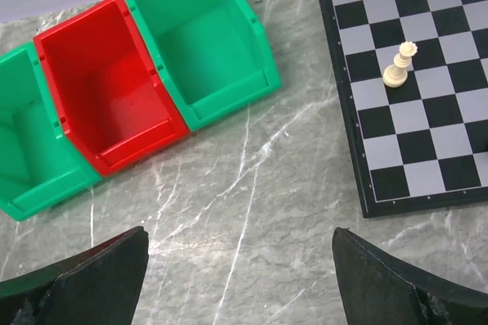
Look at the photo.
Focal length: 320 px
Prompt: Which way, right or left, should the red plastic bin @ [118, 114] be shifted to be centred horizontally in the image?
Response: right

Prompt: Down or up in the picture: which way must the green plastic bin @ [207, 45] go to end up at the red plastic bin @ [118, 114]?
Response: down

Prompt: For a robot that picked up the green plastic bin @ [207, 45], which way would it carry it to reach the red plastic bin @ [118, 114], left or right in the frame?
Response: left

